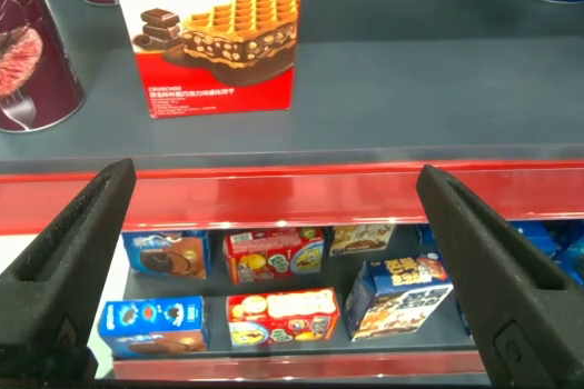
<question>How long is the red box seen at (277, 317) in actual size? Answer in a sentence.</question>
<answer>Taking its longest dimension, the red box seen at (277, 317) measures about 14.4 cm.</answer>
<question>How far from the red shelf lip seen at (354, 192) is the red box seen at (277, 317)? Answer in a sentence.</question>
<answer>Between the red box seen at (277, 317) and the red shelf lip seen at (354, 192), the distance is 29.6 cm.</answer>
<question>Of the red shelf lip seen at (354, 192) and the red box seen at (277, 317), which has the smaller depth? Answer in a sentence.</question>
<answer>In the comparison between the red shelf lip seen at (354, 192) and the red box seen at (277, 317), the closer to the camera is the red shelf lip.</answer>
